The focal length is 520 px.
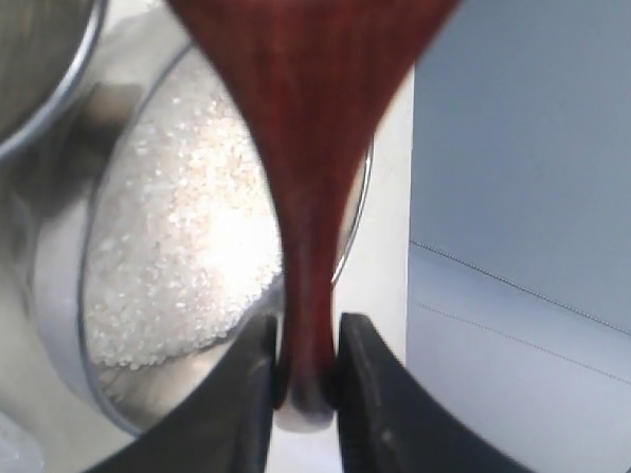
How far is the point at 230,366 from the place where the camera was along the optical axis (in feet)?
0.30

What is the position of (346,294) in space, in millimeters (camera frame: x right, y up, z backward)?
(25, -47, -427)

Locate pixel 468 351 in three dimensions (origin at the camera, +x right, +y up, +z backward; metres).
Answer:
(0.313, -0.236, -1.090)

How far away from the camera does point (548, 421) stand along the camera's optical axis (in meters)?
1.11

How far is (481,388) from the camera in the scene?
3.783 ft

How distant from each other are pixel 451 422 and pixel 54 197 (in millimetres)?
90

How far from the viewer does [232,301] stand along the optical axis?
0.20m

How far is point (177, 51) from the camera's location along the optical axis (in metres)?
0.11

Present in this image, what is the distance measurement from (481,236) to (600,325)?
0.762 feet

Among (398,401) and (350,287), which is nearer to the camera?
(398,401)

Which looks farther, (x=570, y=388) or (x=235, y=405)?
(x=570, y=388)

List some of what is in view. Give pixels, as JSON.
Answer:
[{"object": "dark red-brown wooden spoon", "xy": [305, 139]}, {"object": "steel cup", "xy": [16, 65]}]

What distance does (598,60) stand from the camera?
1.903ft

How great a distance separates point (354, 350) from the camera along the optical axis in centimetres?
9.8

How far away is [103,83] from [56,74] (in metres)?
0.04

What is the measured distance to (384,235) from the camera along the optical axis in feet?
1.52

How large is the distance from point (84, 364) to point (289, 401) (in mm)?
46

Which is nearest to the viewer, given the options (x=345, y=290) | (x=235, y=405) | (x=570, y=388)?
(x=235, y=405)
